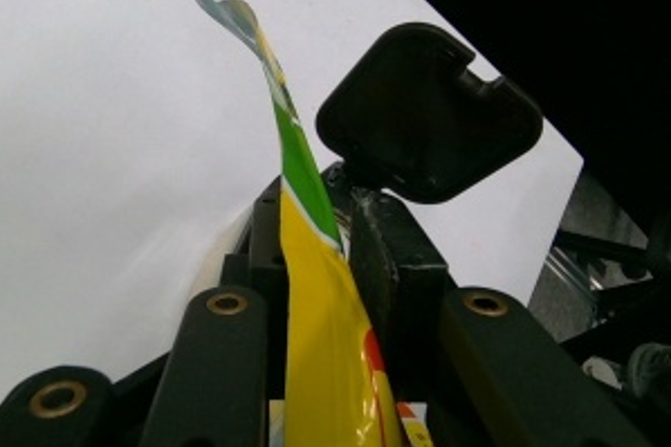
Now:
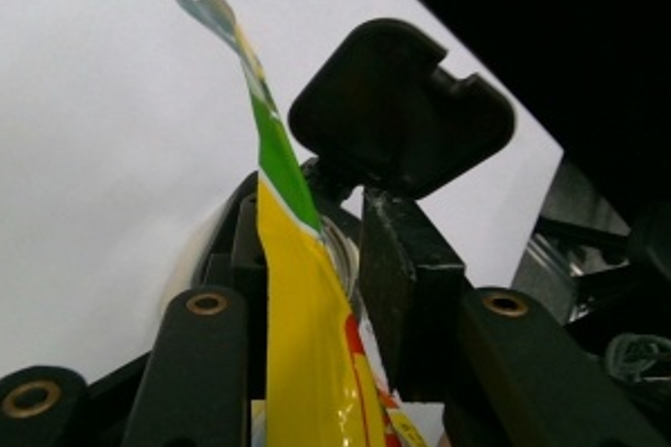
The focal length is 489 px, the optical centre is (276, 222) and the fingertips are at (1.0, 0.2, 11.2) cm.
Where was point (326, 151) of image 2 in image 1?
[352, 155]
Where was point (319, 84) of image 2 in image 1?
[346, 88]
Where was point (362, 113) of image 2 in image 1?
[389, 116]
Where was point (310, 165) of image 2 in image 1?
[336, 168]
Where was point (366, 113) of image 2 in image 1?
[393, 116]
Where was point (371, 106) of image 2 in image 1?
[398, 109]
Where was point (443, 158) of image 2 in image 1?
[468, 160]
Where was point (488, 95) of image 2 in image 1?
[515, 96]
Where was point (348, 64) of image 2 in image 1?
[376, 67]
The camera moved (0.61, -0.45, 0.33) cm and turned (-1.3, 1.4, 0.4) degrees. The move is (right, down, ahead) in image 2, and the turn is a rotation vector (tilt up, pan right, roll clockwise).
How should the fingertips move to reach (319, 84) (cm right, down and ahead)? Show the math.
In image 1: (346, 88)
Lens distortion: small
With the camera's turn undone = (346, 88) rotated by (1.3, -1.4, -0.4) degrees = (333, 76)
Parallax in x = 333 − 319 = 14 px
Pixels from centre = 333 − 276 = 57 px
Depth = (focal length × move right − pixels from centre × move ahead) / parallax = (489 × 0.61 − 57 × 0.33) / 14 = (298.29 − 18.81) / 14 = 279.48 / 14 = 20.0 cm
Right of the camera = (x − centre x) × depth / focal length = (319 − 276) × 20.0 / 489 = 1.8 cm
Down from the camera = (y − centre y) × depth / focal length = (84 − 222) × 20.0 / 489 = -5.6 cm
Offset = (right, down, depth) − fingertips = (1.8, -5.6, 20.0) − (1.0, 0.2, 11.2) = (0.8, -5.8, 8.8) cm
Between the fingers? no
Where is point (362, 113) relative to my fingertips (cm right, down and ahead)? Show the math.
In image 1: (389, 116)
Lens distortion: small
With the camera's turn undone = (389, 116) rotated by (1.3, -1.4, -0.4) degrees = (376, 104)
Parallax in x = 376 − 362 = 14 px
Pixels from centre = 376 − 276 = 100 px
Depth = (focal length × move right − pixels from centre × move ahead) / parallax = (489 × 0.61 − 100 × 0.33) / 14 = (298.29 − 33) / 14 = 265.29 / 14 = 18.9 cm
Right of the camera = (x − centre x) × depth / focal length = (362 − 276) × 18.9 / 489 = 3.3 cm
Down from the camera = (y − centre y) × depth / focal length = (113 − 222) × 18.9 / 489 = -4.2 cm
Offset = (right, down, depth) − fingertips = (3.3, -4.2, 18.9) − (1.0, 0.2, 11.2) = (2.3, -4.4, 7.7) cm
Between the fingers? no
